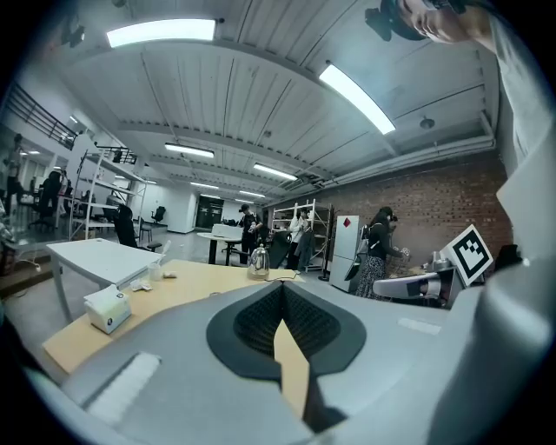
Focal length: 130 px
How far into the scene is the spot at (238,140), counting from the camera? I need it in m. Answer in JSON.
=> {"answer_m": 2.55}
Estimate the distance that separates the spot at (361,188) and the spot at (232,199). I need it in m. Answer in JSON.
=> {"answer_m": 4.97}
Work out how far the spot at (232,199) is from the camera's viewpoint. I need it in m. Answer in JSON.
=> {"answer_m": 5.64}
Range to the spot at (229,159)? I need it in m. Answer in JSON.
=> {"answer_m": 3.52}
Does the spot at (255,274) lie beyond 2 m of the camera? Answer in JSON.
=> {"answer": false}
